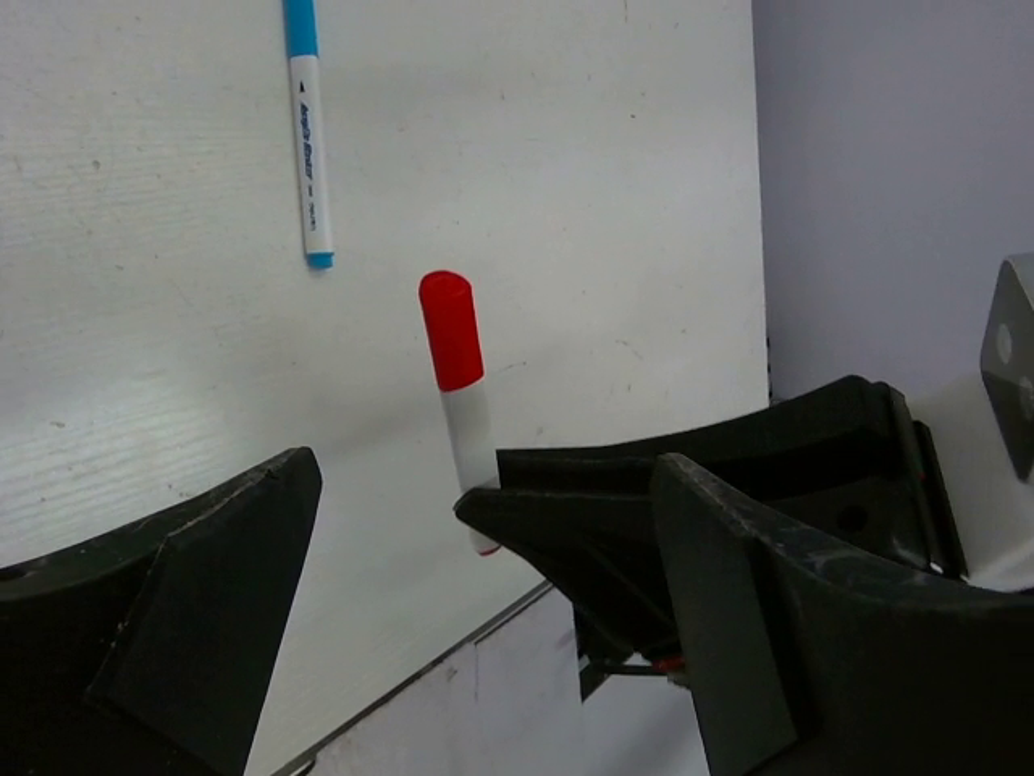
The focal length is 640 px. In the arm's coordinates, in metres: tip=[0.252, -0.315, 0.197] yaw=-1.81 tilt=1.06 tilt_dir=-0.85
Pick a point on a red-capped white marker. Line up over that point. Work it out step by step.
Red-capped white marker: at (446, 295)
Going straight down, the gripper lands at: (203, 406)
Gap right in the picture ≈ -0.008 m, ignoring height (the point only appears right of the landing spot because of the viewpoint)
Gap up in the picture ≈ 0.039 m
Picture right, in the arm's axes = (cos(yaw), sin(yaw)) = (cos(-1.81), sin(-1.81)) = (-0.237, -0.972)
Picture up, in the arm's axes = (-sin(yaw), cos(yaw)) = (0.972, -0.237)
Move = gap right × picture right + gap up × picture up = -0.008 × (-0.237, -0.972) + 0.039 × (0.972, -0.237) = (0.040, -0.001) m
Target = tip + move = (0.252, -0.315) + (0.040, -0.001) = (0.292, -0.316) m
Length of the move = √(0.040² + (-0.001)²) = 0.040 m
Lined up already (within 0.02 m)? 0.040 ≥ 0.02, so no
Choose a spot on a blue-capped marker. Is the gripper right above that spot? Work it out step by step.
Blue-capped marker: at (302, 47)
Going straight down, the gripper lands at: (203, 406)
Gap right in the picture ≈ 0.042 m
Gap up in the picture ≈ 0.157 m
Picture right, in the arm's axes = (cos(yaw), sin(yaw)) = (cos(-1.81), sin(-1.81)) = (-0.237, -0.972)
Picture up, in the arm's axes = (-sin(yaw), cos(yaw)) = (0.972, -0.237)
Move = gap right × picture right + gap up × picture up = 0.042 × (-0.237, -0.972) + 0.157 × (0.972, -0.237) = (0.143, -0.078) m
Target = tip + move = (0.252, -0.315) + (0.143, -0.078) = (0.395, -0.393) m
Length of the move = √(0.143² + (-0.078)²) = 0.163 m
Lined up (within 0.02 m)? 0.163 ≥ 0.02, so no
